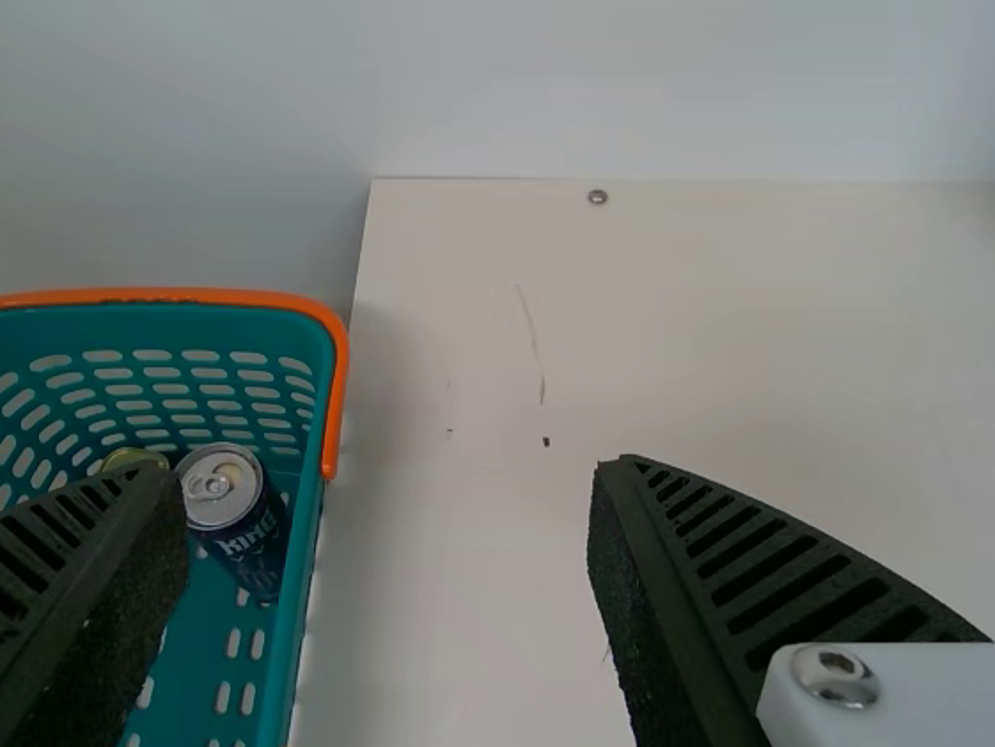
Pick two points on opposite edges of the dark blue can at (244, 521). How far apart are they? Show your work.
Real size ≈ 5.1 cm
Edges: (203, 545), (281, 500)
Size in pixels = √((281 − 203)² + (545 − 500)²) = 90 px
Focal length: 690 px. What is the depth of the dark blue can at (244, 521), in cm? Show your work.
Distance = focal length × real size / size in pixels = 690 × 5.1 / 90 = 39.1 cm
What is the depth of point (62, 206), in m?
0.565
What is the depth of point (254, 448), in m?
0.542
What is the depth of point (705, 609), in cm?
8.3
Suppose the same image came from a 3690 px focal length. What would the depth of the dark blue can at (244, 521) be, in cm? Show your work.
Distance = focal length × real size / size in pixels = 3690 × 5.1 / 90 = 209.1 cm
